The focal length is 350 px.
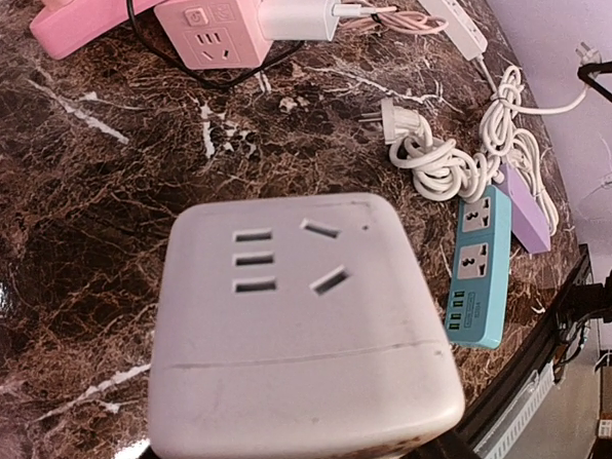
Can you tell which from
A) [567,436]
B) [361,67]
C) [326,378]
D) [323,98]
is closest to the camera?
[326,378]

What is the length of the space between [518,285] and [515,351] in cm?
8.6

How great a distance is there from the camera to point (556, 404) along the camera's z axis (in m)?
0.442

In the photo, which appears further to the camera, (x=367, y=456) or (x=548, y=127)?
(x=548, y=127)

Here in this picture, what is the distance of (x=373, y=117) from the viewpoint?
0.305 metres

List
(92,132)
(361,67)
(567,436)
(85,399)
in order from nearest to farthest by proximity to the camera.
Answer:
(85,399)
(92,132)
(361,67)
(567,436)

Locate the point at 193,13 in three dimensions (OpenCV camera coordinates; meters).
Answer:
(-0.064, -0.123, 0.169)

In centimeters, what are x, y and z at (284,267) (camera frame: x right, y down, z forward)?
(-0.4, 0.7, 6.6)

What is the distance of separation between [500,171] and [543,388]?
1.129ft

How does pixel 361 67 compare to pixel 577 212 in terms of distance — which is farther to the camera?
pixel 577 212

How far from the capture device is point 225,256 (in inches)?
2.64

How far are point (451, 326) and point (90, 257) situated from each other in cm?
30.1

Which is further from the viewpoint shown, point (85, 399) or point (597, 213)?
point (597, 213)

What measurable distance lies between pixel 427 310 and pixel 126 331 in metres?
0.174

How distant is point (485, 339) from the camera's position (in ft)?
0.888

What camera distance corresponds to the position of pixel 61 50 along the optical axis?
0.159 meters

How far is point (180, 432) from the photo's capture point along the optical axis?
1.75 inches

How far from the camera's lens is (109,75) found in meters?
0.191

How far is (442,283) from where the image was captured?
31.7 cm

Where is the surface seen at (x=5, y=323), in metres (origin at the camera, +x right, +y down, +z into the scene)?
(-0.164, 0.052, 0.139)

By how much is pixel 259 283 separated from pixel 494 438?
43.2cm

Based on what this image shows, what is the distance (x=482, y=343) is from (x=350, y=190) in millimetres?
178

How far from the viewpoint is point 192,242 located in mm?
69
